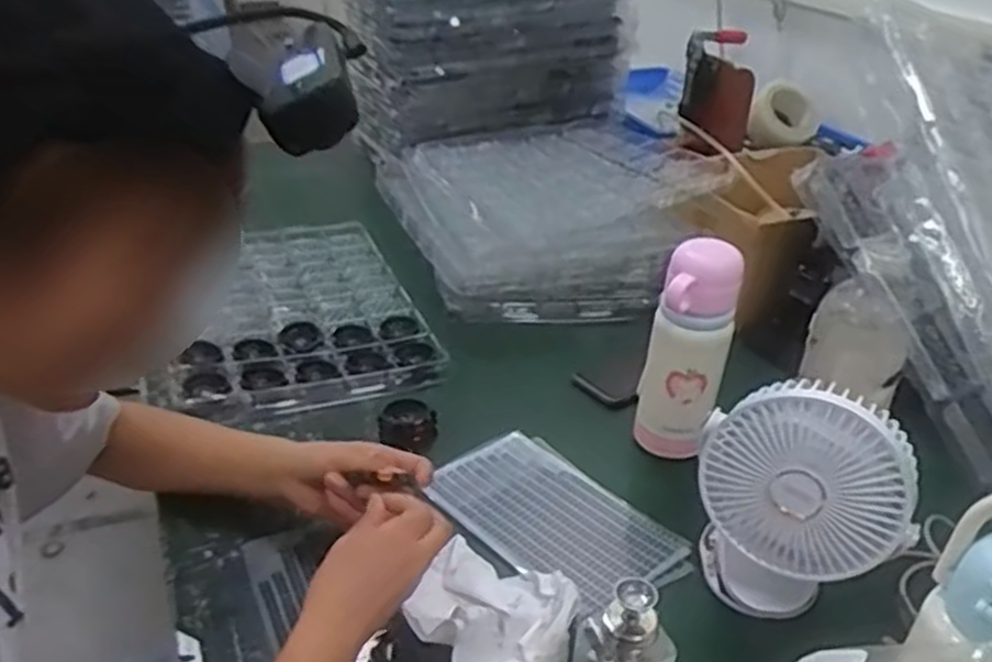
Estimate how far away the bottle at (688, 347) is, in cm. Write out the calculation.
Edge pixels: (715, 238), (660, 458)
True size ~ 21.2 cm
Apparent size = sqrt((715 - 660)**2 + (458 - 238)**2) = 227 px
Focal length ~ 840 px
Depth = focal length * true size / apparent size = 840 * 21.2 / 227 = 78.4 cm
